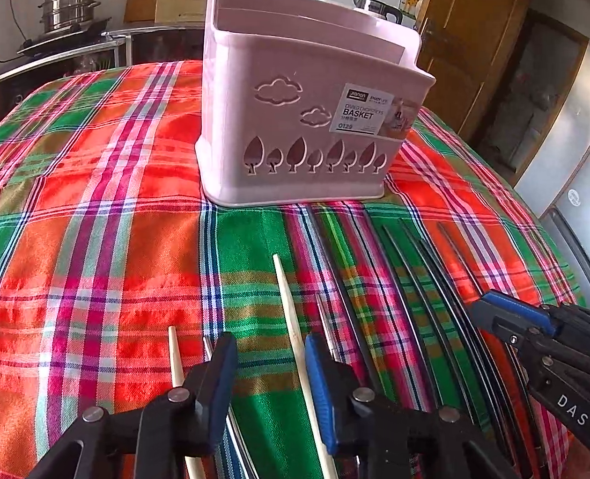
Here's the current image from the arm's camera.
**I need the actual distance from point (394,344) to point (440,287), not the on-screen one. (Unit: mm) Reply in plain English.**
Somewhere around 64 millimetres.

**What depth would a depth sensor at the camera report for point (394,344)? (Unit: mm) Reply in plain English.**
About 141 millimetres.

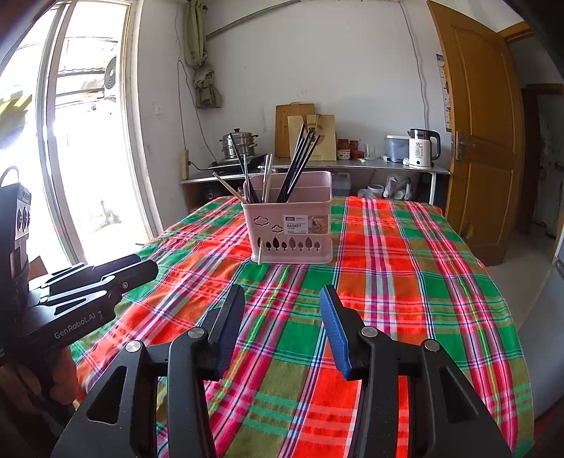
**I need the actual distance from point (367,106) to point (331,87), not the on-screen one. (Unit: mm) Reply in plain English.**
Somewhere around 306 millimetres.

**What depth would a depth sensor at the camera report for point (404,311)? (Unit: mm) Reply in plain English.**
About 239 millimetres.

